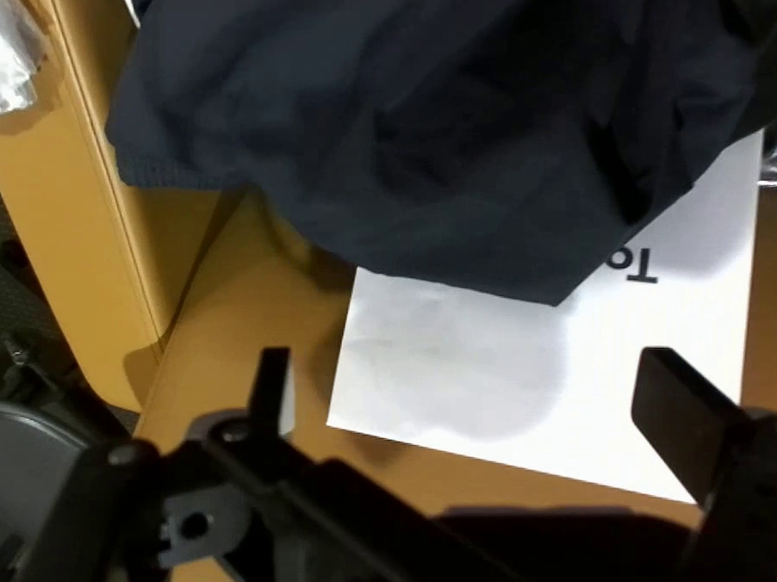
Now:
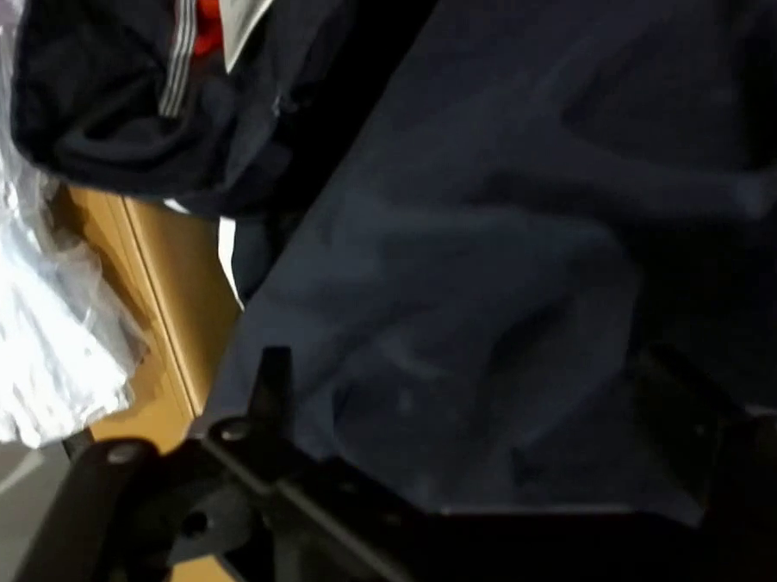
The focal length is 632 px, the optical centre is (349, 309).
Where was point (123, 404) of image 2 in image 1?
[26, 102]
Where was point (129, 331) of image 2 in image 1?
[26, 30]
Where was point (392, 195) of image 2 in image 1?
out of view
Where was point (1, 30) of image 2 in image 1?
out of view
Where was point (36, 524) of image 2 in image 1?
out of view
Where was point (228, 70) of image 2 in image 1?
out of view
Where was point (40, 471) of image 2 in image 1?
out of view
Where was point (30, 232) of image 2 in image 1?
out of view
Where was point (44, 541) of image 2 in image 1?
on the gripper
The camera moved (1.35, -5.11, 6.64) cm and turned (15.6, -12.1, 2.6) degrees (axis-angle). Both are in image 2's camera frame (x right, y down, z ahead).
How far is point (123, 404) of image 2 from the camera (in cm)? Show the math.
In image 1: (26, 102)
Lens distortion: small
Without the rotation = (26, 102) rotated by (-15.6, 12.1, -2.6) degrees = (186, 300)
Parallax in y = 300 - 404 = -104 px
Pixels from centre = 300 - 309 = -9 px
Depth = (focal length × move down - pixels from centre × move ahead) / parallax = (632 × (-5.11) - (-9) × 6.64) / (-104) = (-3229.52 - (-59.76)) / (-104) = -3169.76 / (-104) = 30.5 cm
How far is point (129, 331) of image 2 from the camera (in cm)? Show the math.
In image 1: (26, 30)
Lens distortion: small
Without the rotation = (26, 30) rotated by (-15.6, 12.1, -2.6) degrees = (190, 241)
Parallax in y = 241 - 331 = -90 px
Pixels from centre = 241 - 309 = -68 px
Depth = (focal length × move down - pixels from centre × move ahead) / parallax = (632 × (-5.11) - (-68) × 6.64) / (-90) = (-3229.52 - (-451.52)) / (-90) = -2778 / (-90) = 30.9 cm
